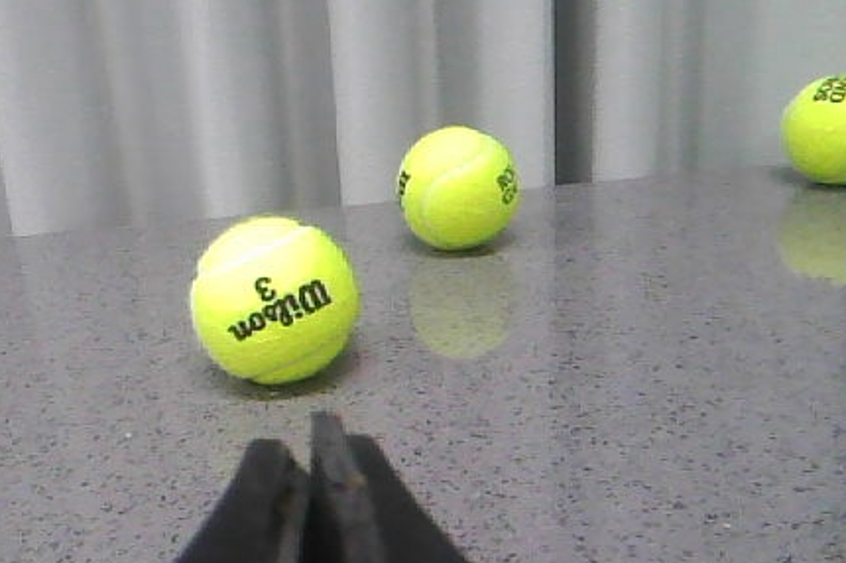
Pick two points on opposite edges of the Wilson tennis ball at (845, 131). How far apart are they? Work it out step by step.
Physical size ≈ 6.4 cm
Edges: (845, 75), (845, 184)
Size in the image = 184 − 75 = 109 px
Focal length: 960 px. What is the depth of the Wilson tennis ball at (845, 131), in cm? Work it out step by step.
Depth = focal length × physical size / size in the image = 960 × 6.4 / 109 = 56.4 cm
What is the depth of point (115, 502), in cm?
32.1
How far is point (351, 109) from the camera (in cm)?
64.8
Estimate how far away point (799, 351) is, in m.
0.380
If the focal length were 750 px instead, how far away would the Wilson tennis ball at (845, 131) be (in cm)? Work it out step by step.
Depth = focal length × physical size / size in the image = 750 × 6.4 / 109 = 44.0 cm
